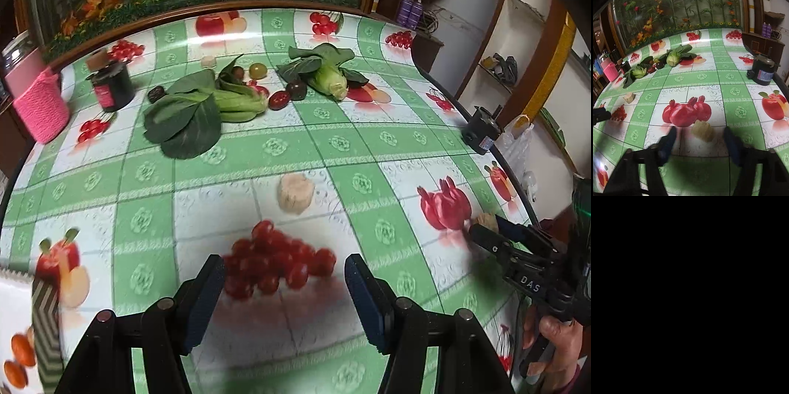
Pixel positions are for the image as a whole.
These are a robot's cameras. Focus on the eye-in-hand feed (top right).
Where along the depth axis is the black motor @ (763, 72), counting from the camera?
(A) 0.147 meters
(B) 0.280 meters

A

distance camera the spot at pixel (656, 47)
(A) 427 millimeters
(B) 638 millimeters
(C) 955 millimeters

A

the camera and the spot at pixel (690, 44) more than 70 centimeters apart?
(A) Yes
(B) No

B

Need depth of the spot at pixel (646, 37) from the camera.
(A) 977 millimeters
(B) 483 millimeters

A

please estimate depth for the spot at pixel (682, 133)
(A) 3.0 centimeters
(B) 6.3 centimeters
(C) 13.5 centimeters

C

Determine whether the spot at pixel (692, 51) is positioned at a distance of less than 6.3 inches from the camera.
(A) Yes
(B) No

B

